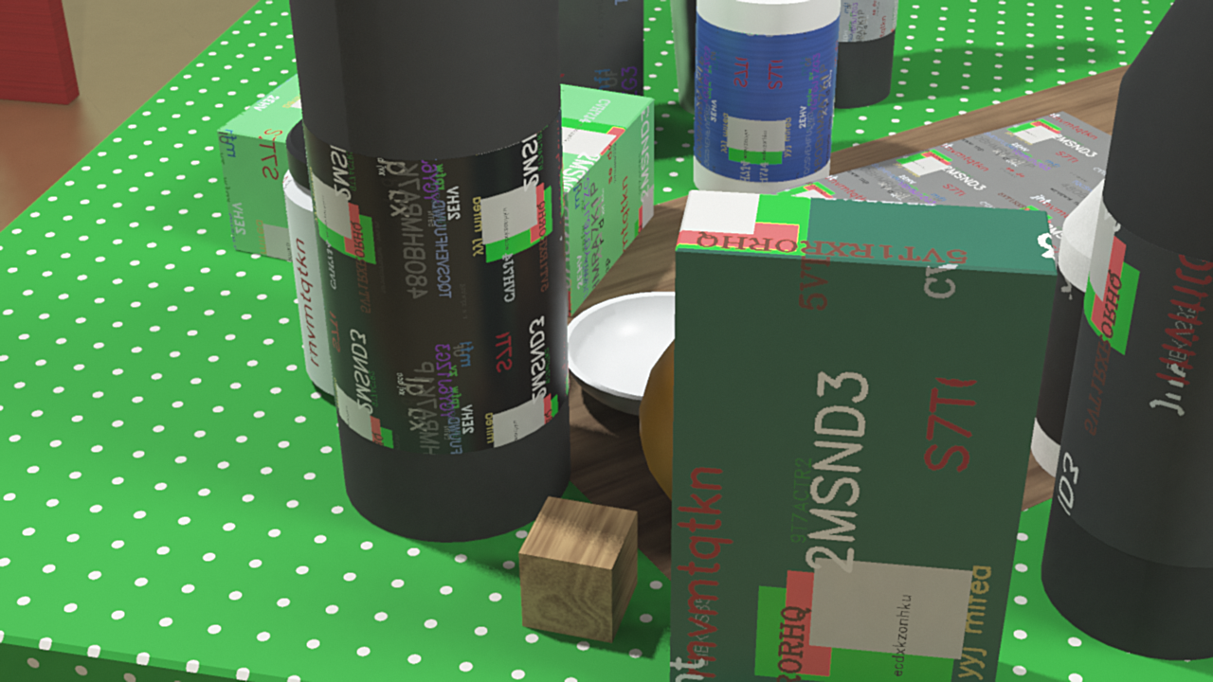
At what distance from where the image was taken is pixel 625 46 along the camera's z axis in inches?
33.39

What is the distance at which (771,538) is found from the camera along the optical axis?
1.638 feet

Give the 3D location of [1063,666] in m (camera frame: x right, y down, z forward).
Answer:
(0.152, 0.108, 0.554)

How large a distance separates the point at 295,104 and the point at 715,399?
0.386 metres

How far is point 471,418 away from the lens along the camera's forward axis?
584mm

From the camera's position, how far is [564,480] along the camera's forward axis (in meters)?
0.635

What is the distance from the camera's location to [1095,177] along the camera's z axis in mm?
816

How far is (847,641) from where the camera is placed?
0.516 m

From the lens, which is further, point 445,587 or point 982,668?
point 445,587

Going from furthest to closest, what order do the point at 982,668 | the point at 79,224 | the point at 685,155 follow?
the point at 685,155
the point at 79,224
the point at 982,668

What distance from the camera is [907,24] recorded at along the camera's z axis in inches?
41.24

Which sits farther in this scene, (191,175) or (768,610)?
(191,175)

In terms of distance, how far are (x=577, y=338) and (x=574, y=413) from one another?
36 millimetres

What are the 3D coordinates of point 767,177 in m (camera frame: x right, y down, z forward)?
(0.080, -0.081, 0.825)

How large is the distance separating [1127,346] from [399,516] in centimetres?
26.3

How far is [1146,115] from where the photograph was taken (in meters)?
0.478

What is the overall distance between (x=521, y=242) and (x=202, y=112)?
1.455 ft
